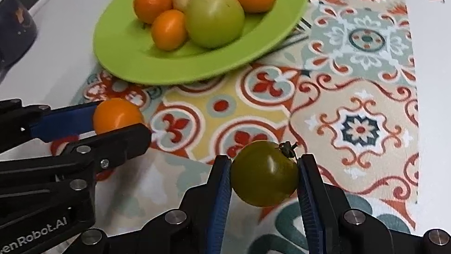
### Along the viewing direction, how far away is the green plate?
0.236 meters

### Any idea how wide the dark green tomato @ x=263, y=176 is?
0.026 meters

### From the camera, how far is the dark green tomato @ x=263, y=176?
0.103 meters

### What is the direct line distance between the green plate @ x=126, y=52 and the dark green tomato @ x=263, y=176?
0.192 meters

